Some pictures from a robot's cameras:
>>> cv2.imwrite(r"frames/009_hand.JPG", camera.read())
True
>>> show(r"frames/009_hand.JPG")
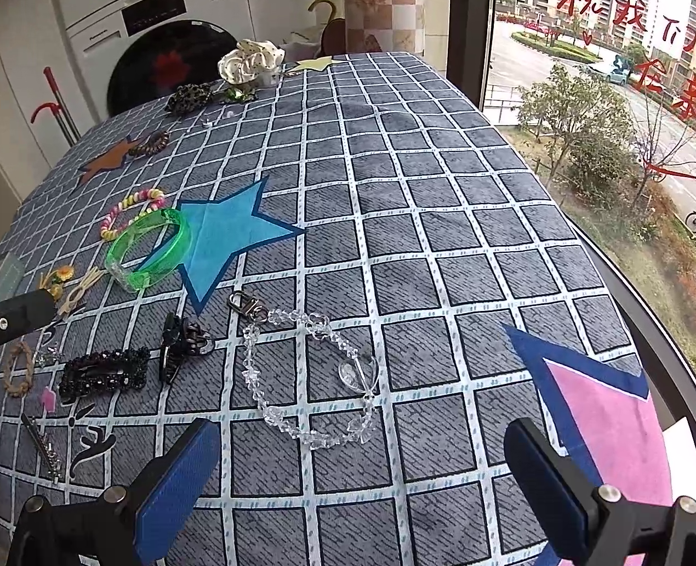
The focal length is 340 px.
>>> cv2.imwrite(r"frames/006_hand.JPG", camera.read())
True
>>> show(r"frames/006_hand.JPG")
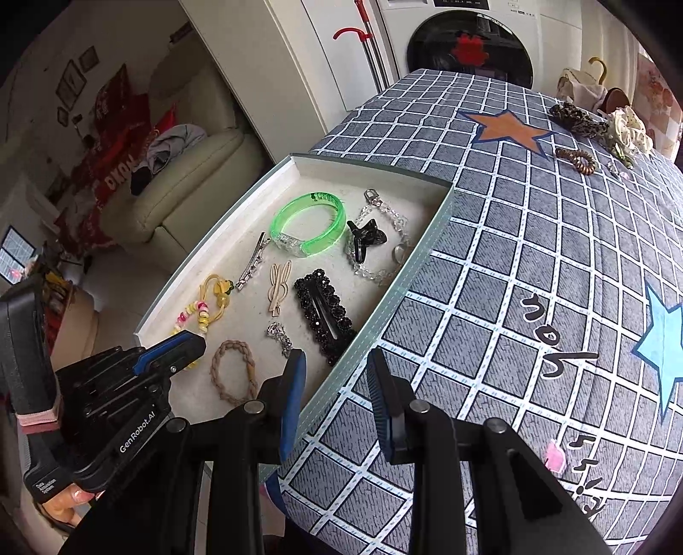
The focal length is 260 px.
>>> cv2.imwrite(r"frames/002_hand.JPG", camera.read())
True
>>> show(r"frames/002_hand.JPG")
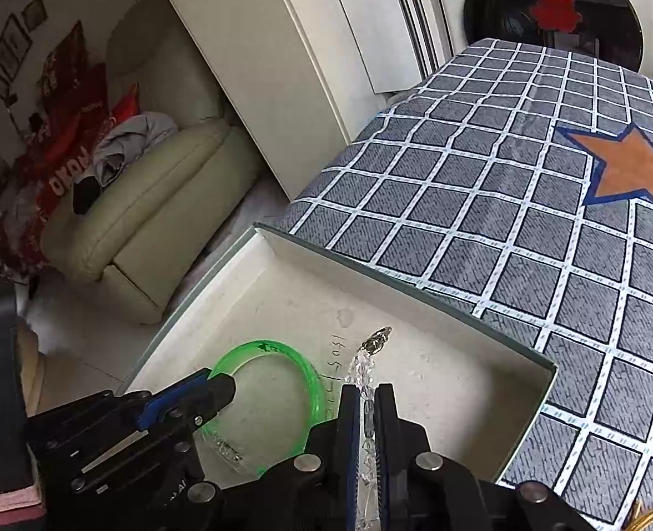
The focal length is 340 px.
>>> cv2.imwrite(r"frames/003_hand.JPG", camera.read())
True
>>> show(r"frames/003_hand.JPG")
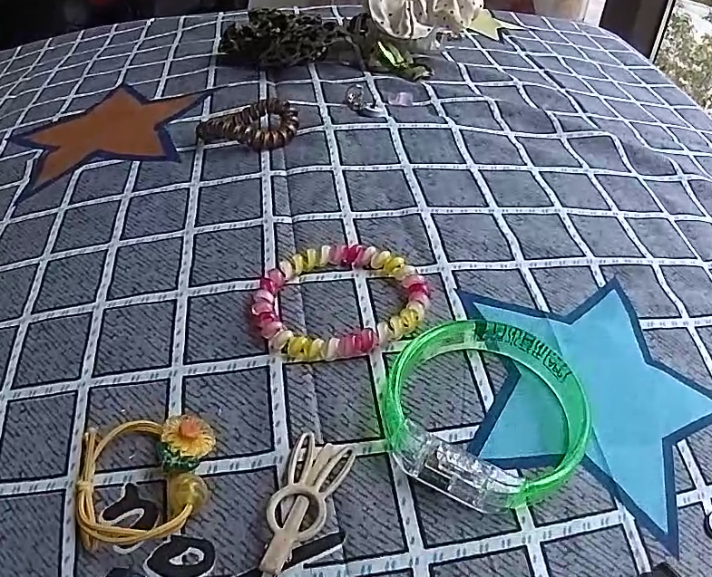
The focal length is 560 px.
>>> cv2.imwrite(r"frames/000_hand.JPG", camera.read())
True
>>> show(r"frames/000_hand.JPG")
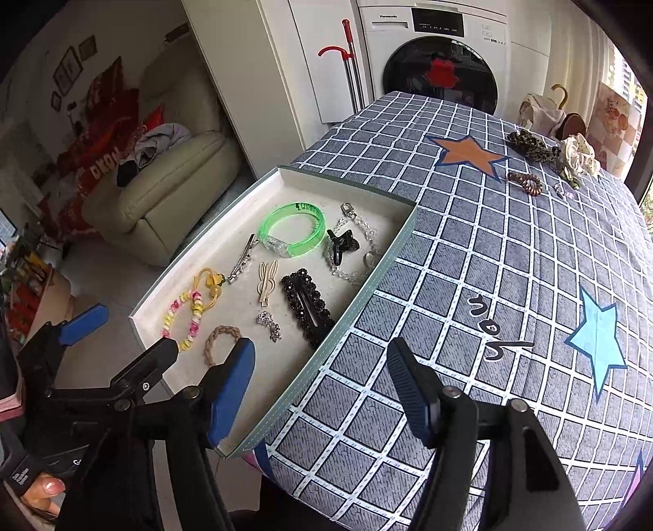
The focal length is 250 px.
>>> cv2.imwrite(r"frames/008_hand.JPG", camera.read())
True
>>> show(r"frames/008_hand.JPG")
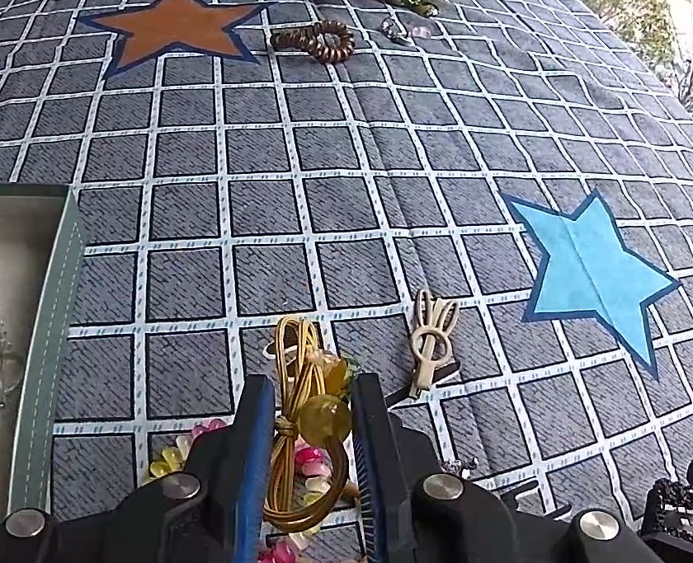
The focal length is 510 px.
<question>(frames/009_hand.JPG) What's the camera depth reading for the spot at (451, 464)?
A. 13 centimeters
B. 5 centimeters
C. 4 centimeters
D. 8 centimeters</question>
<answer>A.</answer>
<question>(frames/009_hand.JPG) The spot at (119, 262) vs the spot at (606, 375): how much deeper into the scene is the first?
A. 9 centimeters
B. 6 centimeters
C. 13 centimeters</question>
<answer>A.</answer>
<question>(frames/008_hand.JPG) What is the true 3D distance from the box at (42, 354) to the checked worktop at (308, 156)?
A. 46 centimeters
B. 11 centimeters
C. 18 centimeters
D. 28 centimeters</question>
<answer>C.</answer>
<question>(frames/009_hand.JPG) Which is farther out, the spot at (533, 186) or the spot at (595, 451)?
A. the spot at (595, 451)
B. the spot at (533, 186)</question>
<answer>B.</answer>
